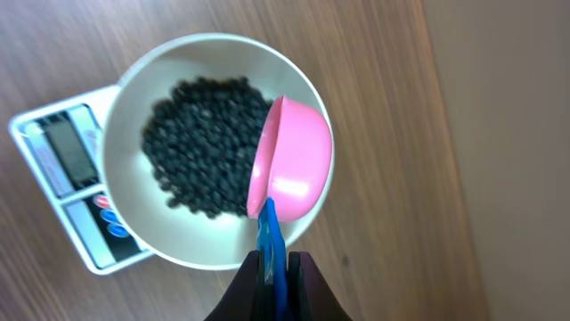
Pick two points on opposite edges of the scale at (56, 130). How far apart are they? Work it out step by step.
Physical size ≈ 15.5 cm
Edge pixels: (61, 101), (114, 270)
Apparent size = √((114 − 61)² + (270 − 101)²) = 177 px
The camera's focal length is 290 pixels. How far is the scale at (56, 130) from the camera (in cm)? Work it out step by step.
Depth = focal length × physical size ÷ apparent size = 290 × 15.5 ÷ 177 = 25.4 cm
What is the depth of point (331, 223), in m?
0.36
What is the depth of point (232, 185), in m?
0.26
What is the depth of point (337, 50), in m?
0.35
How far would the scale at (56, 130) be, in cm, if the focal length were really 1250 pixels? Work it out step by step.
Depth = focal length × physical size ÷ apparent size = 1250 × 15.5 ÷ 177 = 109.5 cm
